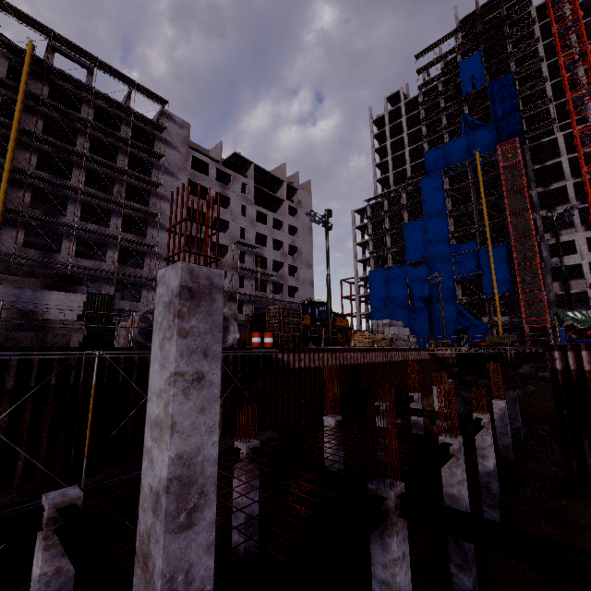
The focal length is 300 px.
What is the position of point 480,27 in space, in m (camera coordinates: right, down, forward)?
(36.50, -52.88, 58.25)

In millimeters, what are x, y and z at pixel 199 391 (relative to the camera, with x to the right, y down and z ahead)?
(-1099, 1088, 3365)

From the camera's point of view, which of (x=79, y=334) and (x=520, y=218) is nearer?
(x=79, y=334)

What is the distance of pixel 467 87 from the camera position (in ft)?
186

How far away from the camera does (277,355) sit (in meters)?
17.4

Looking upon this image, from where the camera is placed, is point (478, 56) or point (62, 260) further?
point (478, 56)

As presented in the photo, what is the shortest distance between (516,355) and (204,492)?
46303 mm

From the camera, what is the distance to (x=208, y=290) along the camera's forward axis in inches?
143

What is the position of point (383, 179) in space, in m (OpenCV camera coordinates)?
(20.89, -27.45, 70.00)

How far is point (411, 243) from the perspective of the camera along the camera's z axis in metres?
56.0

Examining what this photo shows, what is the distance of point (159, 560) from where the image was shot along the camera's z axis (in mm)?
2871

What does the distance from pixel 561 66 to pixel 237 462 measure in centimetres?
5563

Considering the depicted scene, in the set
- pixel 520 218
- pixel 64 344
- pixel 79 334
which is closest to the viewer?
pixel 64 344

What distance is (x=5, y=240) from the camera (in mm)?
26766

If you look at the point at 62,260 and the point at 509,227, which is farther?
the point at 509,227

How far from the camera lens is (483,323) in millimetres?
46344

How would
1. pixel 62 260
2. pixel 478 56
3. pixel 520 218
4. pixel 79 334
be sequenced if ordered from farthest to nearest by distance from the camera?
pixel 478 56, pixel 520 218, pixel 62 260, pixel 79 334

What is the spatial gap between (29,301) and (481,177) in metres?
59.1

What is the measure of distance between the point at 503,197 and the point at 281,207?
125 ft

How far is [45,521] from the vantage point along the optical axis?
5.90m

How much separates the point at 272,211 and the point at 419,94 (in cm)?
4252

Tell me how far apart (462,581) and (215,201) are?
5013 centimetres

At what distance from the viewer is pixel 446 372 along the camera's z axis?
131 feet
